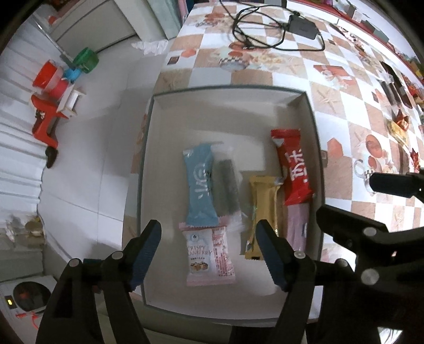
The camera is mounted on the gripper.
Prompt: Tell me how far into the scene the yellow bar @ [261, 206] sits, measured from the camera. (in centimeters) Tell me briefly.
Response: Roughly 17.3 cm.

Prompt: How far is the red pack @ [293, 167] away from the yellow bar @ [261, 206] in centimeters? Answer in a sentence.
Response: The distance is about 5.8 cm.

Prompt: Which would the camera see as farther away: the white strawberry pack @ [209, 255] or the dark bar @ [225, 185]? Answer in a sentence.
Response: The dark bar is more distant.

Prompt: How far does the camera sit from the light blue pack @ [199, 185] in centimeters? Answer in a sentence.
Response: That's 18.8 cm.

